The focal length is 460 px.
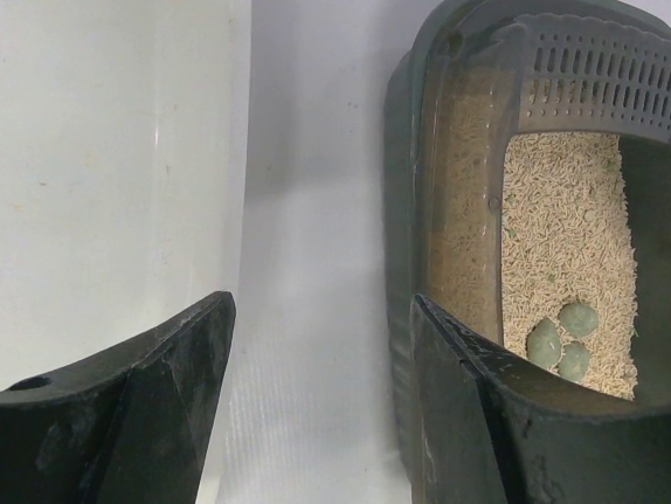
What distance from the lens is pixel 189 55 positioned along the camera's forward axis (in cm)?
24.1

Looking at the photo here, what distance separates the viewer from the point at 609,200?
36.0cm

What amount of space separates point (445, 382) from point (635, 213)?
36.0cm

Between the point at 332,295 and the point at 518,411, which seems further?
the point at 332,295

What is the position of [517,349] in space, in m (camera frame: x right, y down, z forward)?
(0.133, 0.071, 0.333)

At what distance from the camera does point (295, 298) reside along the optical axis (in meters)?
0.278

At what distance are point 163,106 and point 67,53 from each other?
1.90 inches

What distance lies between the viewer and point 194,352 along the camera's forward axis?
0.111m

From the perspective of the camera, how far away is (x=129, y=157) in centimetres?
23.4

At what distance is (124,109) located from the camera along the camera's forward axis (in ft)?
0.757

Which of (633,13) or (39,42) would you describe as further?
(633,13)

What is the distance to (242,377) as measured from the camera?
268 mm

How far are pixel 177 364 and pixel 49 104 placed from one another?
182mm

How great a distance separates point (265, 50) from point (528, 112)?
149mm

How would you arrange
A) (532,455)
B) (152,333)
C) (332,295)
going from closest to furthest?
(532,455)
(152,333)
(332,295)

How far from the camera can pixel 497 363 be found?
90mm

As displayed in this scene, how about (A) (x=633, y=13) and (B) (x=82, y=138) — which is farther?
(A) (x=633, y=13)

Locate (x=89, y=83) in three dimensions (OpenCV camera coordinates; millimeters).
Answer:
(-121, -83, 224)

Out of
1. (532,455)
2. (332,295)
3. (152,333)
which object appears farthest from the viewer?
(332,295)

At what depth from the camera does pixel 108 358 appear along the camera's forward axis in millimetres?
93

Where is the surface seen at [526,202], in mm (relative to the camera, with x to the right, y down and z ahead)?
(138, -35, 328)

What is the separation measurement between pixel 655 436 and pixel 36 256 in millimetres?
250

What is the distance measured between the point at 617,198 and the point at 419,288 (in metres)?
0.238
